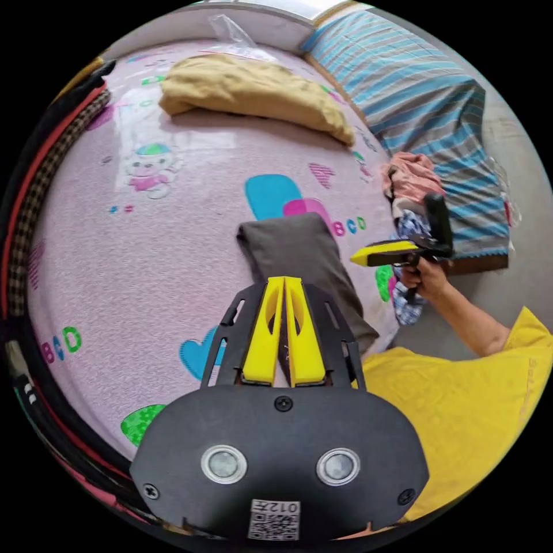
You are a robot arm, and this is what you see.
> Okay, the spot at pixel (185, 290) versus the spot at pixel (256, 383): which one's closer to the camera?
The spot at pixel (256, 383)
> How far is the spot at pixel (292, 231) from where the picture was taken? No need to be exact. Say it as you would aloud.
Two hundred seventy-four millimetres
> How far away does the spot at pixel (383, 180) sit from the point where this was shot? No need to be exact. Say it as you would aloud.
Five hundred eighty-eight millimetres
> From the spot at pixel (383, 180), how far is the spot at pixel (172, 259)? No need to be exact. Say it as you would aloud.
Eight hundred eighty-two millimetres
